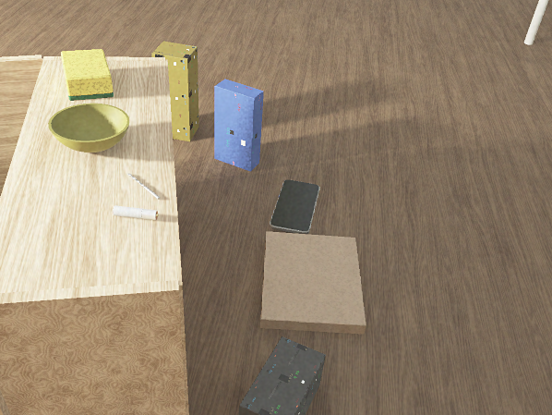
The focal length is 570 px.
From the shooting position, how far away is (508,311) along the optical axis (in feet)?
2.993

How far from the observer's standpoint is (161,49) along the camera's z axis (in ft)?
3.809

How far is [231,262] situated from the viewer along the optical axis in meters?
0.962

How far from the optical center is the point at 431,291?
938 mm

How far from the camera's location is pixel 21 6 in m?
1.776

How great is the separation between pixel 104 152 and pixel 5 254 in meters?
0.191

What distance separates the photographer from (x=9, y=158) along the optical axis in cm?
95.1

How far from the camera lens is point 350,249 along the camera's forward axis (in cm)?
97.7

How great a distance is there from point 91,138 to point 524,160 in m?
0.994

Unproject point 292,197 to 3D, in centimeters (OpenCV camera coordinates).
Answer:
(3.2, -1.9, 110.4)

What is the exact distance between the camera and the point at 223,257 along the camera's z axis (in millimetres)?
969

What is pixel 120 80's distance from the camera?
83.7 cm

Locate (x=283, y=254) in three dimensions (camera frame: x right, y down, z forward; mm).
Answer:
(14, 80, 954)

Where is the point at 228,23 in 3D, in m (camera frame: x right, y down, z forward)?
(-0.147, -0.572, 1.808)
